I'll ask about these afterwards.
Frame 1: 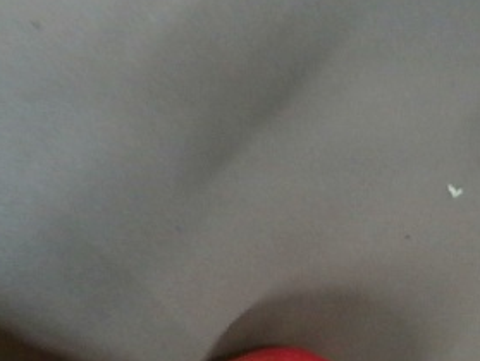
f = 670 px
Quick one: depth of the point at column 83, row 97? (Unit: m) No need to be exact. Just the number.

0.22

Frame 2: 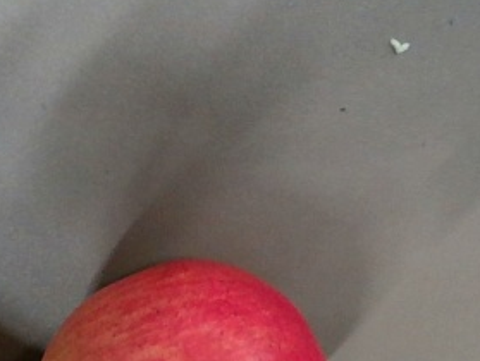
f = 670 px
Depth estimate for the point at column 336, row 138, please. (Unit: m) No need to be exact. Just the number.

0.19

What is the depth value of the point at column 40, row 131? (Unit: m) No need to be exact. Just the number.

0.18

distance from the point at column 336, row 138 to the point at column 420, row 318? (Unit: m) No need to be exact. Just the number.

0.07

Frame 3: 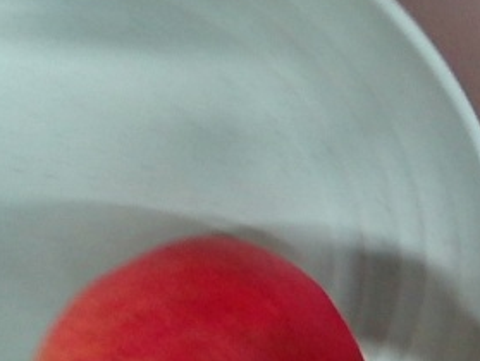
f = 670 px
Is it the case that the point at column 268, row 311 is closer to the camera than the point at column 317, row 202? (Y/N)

Y.

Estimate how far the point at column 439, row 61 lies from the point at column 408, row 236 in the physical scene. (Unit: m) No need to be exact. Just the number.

0.05

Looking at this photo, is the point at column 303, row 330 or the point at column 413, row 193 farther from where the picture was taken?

point at column 413, row 193

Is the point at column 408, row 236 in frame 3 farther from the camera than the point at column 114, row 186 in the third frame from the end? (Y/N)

N.

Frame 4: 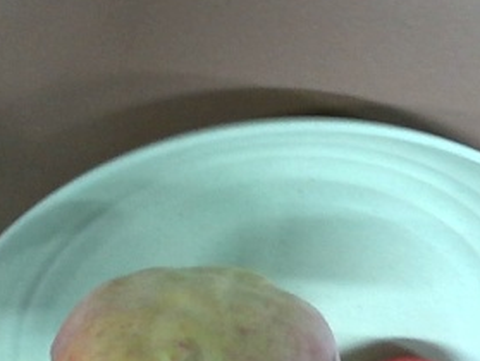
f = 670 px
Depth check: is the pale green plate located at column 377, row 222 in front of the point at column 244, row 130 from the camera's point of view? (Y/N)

N.

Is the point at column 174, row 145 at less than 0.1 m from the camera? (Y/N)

N.

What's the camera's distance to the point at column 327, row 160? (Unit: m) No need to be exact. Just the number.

0.19

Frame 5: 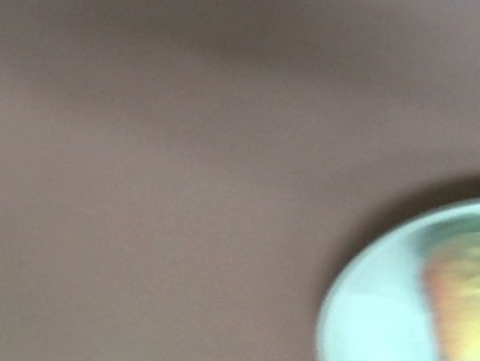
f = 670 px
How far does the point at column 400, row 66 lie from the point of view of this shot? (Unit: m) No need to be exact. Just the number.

0.33

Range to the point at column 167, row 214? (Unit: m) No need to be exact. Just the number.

0.41

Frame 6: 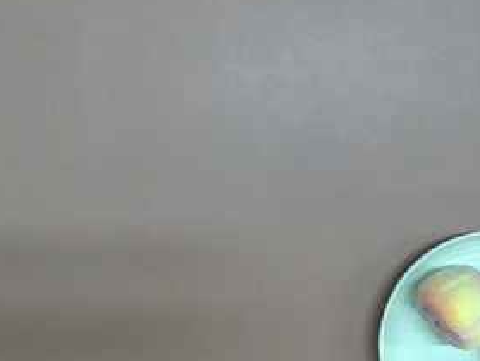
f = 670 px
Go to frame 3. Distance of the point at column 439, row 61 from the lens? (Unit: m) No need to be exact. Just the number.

0.14

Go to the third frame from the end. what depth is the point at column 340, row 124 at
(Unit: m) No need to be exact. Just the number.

0.17

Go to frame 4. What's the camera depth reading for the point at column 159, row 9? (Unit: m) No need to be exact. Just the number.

0.17

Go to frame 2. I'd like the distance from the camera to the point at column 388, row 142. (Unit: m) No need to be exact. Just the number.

0.19

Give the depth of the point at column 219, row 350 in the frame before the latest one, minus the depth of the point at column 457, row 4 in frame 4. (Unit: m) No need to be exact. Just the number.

0.30

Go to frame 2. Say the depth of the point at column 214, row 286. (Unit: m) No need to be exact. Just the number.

0.17

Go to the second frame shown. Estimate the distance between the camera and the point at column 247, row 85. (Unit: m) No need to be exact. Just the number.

0.18

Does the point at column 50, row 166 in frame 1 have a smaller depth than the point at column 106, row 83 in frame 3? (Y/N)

N.

